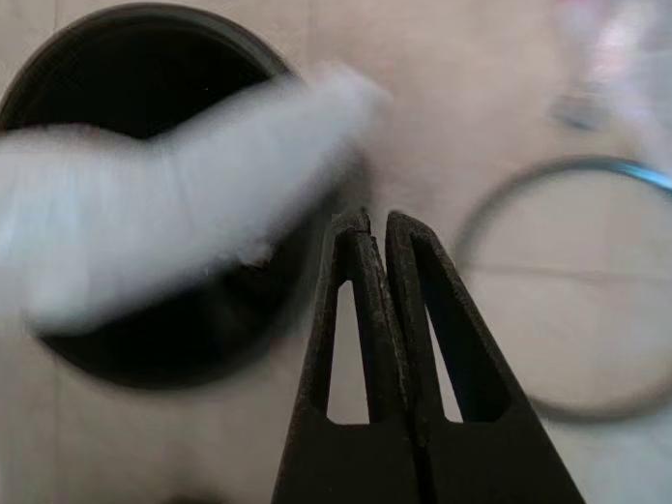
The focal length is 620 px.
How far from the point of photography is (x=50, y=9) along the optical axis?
67.8 cm

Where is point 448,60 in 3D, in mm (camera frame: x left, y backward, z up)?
(-107, -576, 180)

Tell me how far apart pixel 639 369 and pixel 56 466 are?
672 millimetres

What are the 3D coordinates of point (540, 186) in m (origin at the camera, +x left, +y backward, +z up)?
(-0.192, -0.570, 0.061)

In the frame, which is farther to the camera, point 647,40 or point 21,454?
point 21,454

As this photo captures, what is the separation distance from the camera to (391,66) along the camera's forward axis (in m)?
0.59

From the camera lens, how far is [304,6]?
0.60m

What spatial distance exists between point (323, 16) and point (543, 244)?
30.6 cm

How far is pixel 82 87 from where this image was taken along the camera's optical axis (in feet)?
1.46

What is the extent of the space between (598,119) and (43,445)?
28.59 inches

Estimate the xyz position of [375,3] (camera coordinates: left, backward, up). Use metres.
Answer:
(-0.039, -0.585, 0.237)

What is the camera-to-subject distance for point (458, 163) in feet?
1.93

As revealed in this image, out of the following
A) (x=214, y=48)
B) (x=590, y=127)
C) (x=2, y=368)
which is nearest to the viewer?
(x=214, y=48)

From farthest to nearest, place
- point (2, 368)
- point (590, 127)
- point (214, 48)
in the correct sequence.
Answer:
1. point (2, 368)
2. point (590, 127)
3. point (214, 48)

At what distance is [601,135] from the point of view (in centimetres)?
54.6

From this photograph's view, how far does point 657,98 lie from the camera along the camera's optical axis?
0.50 m

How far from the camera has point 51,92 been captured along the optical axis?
431 millimetres

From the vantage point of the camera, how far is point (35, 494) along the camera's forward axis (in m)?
0.75

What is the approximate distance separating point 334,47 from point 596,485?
1.640 feet

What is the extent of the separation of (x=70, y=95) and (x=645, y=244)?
0.50 meters

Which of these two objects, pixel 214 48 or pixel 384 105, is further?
pixel 384 105

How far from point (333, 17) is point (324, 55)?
0.120 ft
